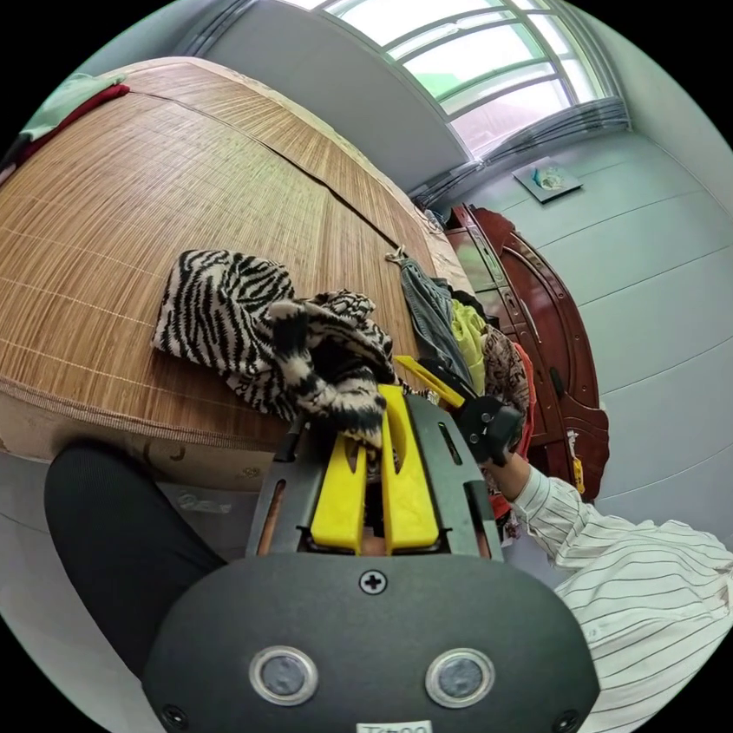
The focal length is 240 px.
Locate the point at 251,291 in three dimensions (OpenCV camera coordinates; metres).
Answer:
(-0.168, -0.113, 0.332)

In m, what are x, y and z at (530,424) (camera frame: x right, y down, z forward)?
(0.591, 0.197, 0.745)

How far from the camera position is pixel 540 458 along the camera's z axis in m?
1.03

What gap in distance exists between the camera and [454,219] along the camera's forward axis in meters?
1.95

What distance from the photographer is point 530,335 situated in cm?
126.3

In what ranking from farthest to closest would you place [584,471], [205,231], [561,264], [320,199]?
1. [561,264]
2. [584,471]
3. [320,199]
4. [205,231]

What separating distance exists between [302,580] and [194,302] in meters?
0.27

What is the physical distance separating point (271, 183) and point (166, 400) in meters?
0.56

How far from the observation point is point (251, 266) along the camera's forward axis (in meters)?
0.33

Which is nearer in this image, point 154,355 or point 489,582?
point 489,582

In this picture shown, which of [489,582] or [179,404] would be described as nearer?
[489,582]

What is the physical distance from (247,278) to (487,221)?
2.24 meters

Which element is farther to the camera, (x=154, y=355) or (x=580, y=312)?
(x=580, y=312)

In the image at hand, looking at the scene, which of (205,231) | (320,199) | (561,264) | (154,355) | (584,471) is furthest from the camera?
(561,264)

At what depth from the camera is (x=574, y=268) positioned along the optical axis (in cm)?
131.2

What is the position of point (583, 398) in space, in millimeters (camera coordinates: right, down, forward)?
(1258, 152, 1073)

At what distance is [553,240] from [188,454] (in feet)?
7.73

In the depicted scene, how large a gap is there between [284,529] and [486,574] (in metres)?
0.06

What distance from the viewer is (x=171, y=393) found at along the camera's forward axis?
0.21 m

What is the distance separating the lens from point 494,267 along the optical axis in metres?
1.54

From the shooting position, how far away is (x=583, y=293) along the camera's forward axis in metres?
1.25

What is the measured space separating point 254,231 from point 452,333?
586mm

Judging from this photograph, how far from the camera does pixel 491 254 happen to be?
159.9 cm
